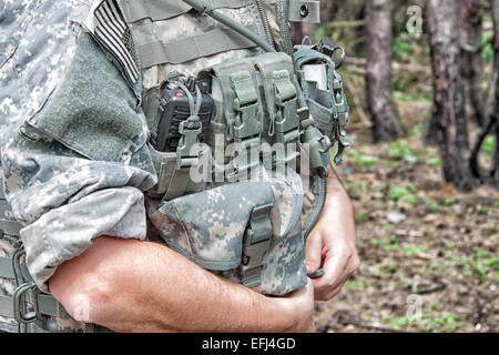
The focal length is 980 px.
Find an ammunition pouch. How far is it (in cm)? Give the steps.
Position in the image: (324, 91)
Opposite edges: (312, 46), (340, 160)
Apparent span = sqrt((340 - 312)**2 + (160 - 46)**2) = 117 px
True span ~ 13.7 cm
Distance = focal length * true span / apparent span = 980 * 13.7 / 117 = 114.8 cm
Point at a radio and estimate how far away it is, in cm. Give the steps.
Position in the image: (176, 115)
Opposite edges: (152, 145), (202, 91)
Apparent span = sqrt((202 - 152)**2 + (145 - 91)**2) = 74 px
True span ~ 7.1 cm
Distance = focal length * true span / apparent span = 980 * 7.1 / 74 = 94.0 cm
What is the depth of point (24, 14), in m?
0.890
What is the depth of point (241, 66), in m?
1.001
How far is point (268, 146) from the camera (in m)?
1.039
